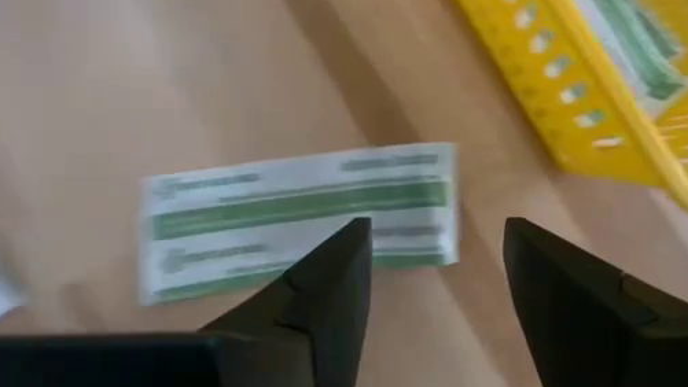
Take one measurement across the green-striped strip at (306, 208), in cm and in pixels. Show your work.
Actual size ≈ 8.2 cm
Edge pixels: (155, 226), (445, 192)
Size in pixels = sqrt((445 - 155)^2 + (226 - 192)^2) = 292 px
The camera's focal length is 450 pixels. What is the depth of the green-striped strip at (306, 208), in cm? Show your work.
Distance = focal length * actual size / size in pixels = 450 * 8.2 / 292 = 12.6 cm
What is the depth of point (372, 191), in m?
0.13
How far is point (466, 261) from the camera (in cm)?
13.0
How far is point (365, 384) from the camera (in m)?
0.12
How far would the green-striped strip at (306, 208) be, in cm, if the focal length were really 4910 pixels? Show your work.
Distance = focal length * actual size / size in pixels = 4910 * 8.2 / 292 = 137.9 cm
